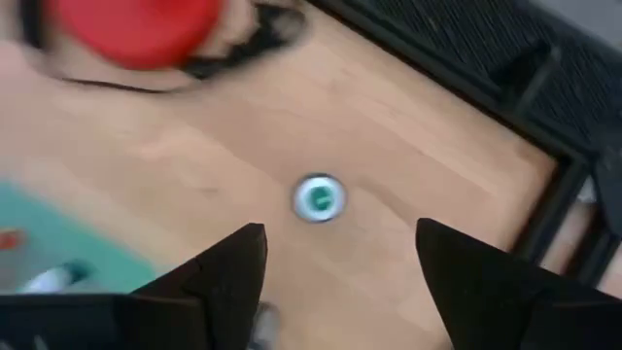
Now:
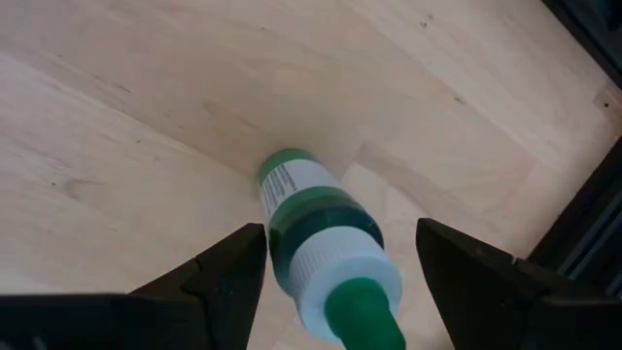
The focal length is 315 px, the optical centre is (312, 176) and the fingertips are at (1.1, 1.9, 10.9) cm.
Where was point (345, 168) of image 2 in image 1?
[352, 190]
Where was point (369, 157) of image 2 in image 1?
[366, 184]
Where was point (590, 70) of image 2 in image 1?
[504, 133]
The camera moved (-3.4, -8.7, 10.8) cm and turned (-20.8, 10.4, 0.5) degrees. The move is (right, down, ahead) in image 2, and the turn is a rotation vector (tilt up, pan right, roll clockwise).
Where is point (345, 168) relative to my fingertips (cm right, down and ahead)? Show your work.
In image 1: (352, 190)
Lens distortion: small
With the camera's turn undone = (352, 190) rotated by (20.8, -10.4, -0.5) degrees = (294, 72)
Shift in y = 72 - 168 = -96 px
Pixels from centre = 72 - 176 = -104 px
Depth = (focal length · move down - pixels from centre · move ahead) / shift = (315 · (-8.7) - (-104) · 10.8) / (-96) = (-2740.5 - (-1123.2)) / (-96) = -1617.3 / (-96) = 16.8 cm
Right of the camera = (x - centre x) · depth / focal length = (345 - 312) · 16.8 / 315 = 1.8 cm
Down from the camera = (y - centre y) · depth / focal length = (168 - 176) · 16.8 / 315 = -0.4 cm
Offset = (right, down, depth) - fingertips = (1.8, -0.4, 16.8) - (1.1, 1.9, 10.9) = (0.7, -2.3, 5.9) cm
Is that point where the fingertips would close? no
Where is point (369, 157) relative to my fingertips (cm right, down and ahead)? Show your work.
In image 1: (366, 184)
Lens distortion: small
With the camera's turn undone = (366, 184) rotated by (20.8, -10.4, -0.5) degrees = (309, 66)
Shift in y = 66 - 157 = -91 px
Pixels from centre = 66 - 176 = -110 px
Depth = (focal length · move down - pixels from centre · move ahead) / shift = (315 · (-8.7) - (-110) · 10.8) / (-91) = (-2740.5 - (-1188)) / (-91) = -1552.5 / (-91) = 17.1 cm
Right of the camera = (x - centre x) · depth / focal length = (369 - 312) · 17.1 / 315 = 3.1 cm
Down from the camera = (y - centre y) · depth / focal length = (157 - 176) · 17.1 / 315 = -1.0 cm
Offset = (right, down, depth) - fingertips = (3.1, -1.0, 17.1) - (1.1, 1.9, 10.9) = (2.0, -2.9, 6.2) cm
Is that point where the fingertips would close? no
